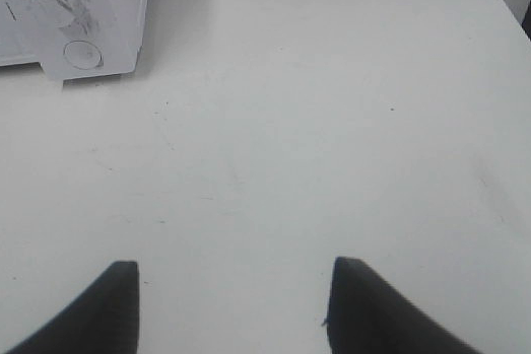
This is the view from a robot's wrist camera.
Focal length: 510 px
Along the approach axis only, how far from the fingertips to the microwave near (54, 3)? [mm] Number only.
363

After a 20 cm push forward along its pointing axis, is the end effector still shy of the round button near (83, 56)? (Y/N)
Y

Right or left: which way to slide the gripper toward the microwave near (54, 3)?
left

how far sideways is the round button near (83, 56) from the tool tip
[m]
left by 0.140

